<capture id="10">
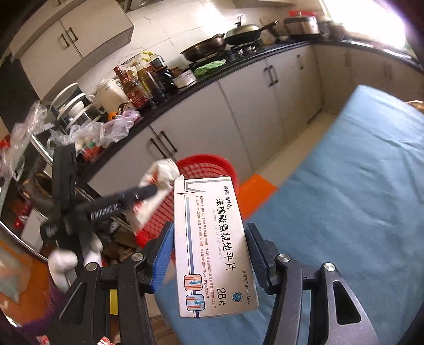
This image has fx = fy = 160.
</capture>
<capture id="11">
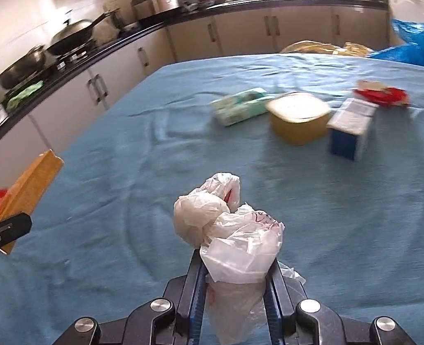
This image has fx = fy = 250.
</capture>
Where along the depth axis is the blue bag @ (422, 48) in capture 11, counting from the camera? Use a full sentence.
Along the camera's viewing axis, the blue bag @ (422, 48) in capture 11 is 49.5 cm out.

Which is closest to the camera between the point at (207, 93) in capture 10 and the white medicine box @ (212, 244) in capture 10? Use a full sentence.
Depth-wise, of the point at (207, 93) in capture 10 and the white medicine box @ (212, 244) in capture 10, the nearer is the white medicine box @ (212, 244) in capture 10.

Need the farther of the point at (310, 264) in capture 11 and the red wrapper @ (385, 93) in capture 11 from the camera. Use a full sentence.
Ranking the point at (310, 264) in capture 11 and the red wrapper @ (385, 93) in capture 11 by depth, the farther comes out as the red wrapper @ (385, 93) in capture 11.

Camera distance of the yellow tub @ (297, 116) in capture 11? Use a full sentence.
From where the picture was taken, the yellow tub @ (297, 116) in capture 11 is about 25.8 cm away.

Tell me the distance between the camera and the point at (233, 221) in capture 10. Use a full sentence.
The camera is separated from the point at (233, 221) in capture 10 by 10.7 cm.

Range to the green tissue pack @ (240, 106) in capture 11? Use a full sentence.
The camera sees the green tissue pack @ (240, 106) in capture 11 at a depth of 32.6 cm.

